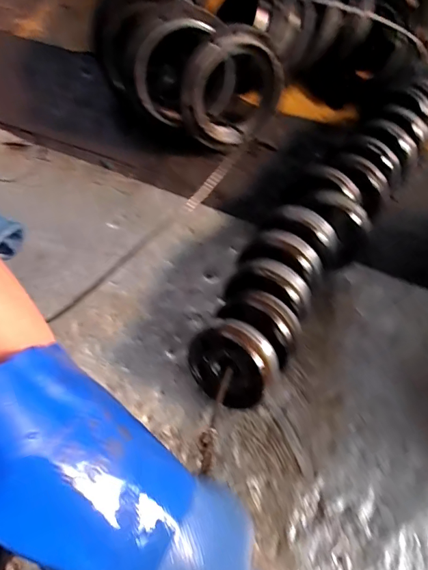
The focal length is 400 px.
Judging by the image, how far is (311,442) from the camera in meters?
0.56

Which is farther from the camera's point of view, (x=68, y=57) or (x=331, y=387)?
(x=68, y=57)

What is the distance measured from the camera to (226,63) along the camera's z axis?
0.65 m

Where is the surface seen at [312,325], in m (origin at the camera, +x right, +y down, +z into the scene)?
(0.149, 0.061, 0.607)

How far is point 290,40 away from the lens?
708 millimetres

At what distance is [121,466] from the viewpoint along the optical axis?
7.08 inches

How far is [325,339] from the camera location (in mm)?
608

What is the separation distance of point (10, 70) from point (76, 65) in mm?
161

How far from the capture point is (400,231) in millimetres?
685

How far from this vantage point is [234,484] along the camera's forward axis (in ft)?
1.75

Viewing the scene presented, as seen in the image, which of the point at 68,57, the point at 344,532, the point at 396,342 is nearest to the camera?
the point at 344,532

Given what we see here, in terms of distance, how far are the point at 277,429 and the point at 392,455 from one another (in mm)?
163

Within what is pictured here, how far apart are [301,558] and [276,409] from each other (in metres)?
0.18

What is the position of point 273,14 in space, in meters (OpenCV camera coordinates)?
(0.100, -0.454, 0.675)

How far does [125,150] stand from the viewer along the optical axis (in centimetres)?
76.1

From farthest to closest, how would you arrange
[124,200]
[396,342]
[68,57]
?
[68,57], [124,200], [396,342]

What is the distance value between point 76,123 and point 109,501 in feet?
2.51

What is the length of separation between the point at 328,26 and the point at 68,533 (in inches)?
32.84

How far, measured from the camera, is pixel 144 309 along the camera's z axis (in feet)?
2.10

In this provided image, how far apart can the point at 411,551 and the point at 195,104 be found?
71.5 centimetres

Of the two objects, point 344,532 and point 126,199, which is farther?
point 126,199

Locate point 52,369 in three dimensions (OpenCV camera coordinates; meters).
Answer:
(-0.076, 0.040, 0.189)

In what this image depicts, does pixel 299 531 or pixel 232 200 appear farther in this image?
pixel 232 200
